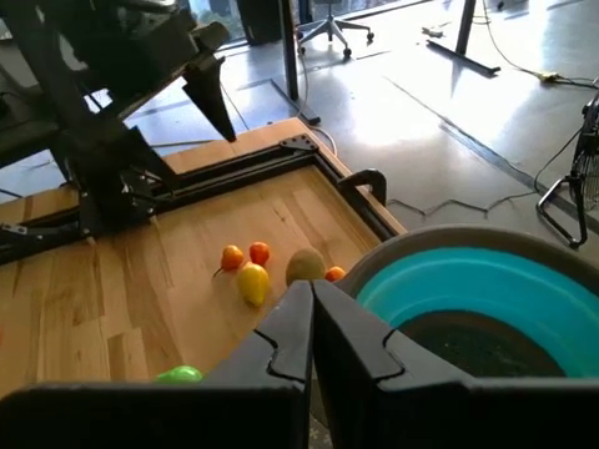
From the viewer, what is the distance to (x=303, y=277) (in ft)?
1.728

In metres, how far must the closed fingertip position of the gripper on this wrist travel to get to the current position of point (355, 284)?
0.184

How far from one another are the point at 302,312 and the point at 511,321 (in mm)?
302

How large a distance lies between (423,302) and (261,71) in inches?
127.72

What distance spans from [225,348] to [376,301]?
259mm

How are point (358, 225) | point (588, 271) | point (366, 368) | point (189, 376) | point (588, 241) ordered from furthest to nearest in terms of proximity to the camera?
point (588, 241)
point (358, 225)
point (189, 376)
point (588, 271)
point (366, 368)

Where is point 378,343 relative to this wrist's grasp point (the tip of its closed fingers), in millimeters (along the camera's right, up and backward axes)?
(9, -2, 40)

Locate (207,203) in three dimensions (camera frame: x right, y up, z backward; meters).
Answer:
(-0.163, 0.037, -0.708)

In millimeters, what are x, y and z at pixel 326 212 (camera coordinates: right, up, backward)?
(43, 20, -668)

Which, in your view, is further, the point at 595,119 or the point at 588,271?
the point at 595,119

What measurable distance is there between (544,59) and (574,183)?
1912mm

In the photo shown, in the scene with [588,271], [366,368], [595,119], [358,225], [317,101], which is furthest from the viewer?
[317,101]

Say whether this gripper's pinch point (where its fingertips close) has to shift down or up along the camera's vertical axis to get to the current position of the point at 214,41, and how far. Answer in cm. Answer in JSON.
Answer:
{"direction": "up", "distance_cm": 18.5}

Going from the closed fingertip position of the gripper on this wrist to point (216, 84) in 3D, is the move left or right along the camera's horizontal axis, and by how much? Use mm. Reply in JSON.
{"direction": "left", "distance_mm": 83}

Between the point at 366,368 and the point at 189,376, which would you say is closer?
the point at 366,368

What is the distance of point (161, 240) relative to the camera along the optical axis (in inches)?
25.42

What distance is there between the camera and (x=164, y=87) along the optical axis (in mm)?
321

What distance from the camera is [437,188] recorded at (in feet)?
6.742

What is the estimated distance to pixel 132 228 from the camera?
2.200ft

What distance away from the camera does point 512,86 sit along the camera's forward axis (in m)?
2.779

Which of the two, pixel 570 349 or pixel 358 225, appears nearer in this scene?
pixel 570 349

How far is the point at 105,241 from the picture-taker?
2.139 feet

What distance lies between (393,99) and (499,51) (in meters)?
1.079

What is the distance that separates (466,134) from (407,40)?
5.112 ft

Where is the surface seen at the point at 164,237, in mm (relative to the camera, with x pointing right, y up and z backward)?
(-222, -21, -651)

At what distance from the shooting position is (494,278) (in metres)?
0.322

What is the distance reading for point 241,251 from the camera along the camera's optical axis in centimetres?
61.8
